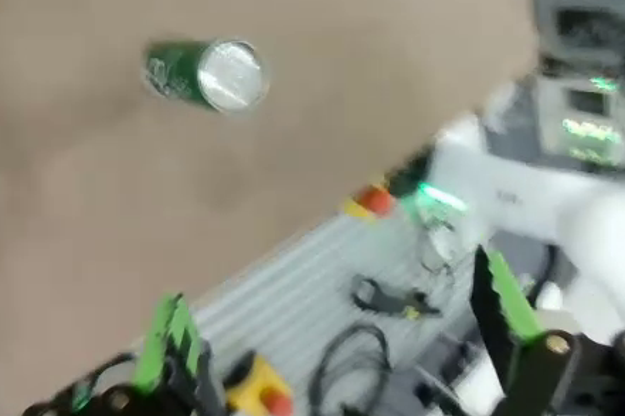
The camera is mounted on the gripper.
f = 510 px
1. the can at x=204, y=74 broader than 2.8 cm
Yep
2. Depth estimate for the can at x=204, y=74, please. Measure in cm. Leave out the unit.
34
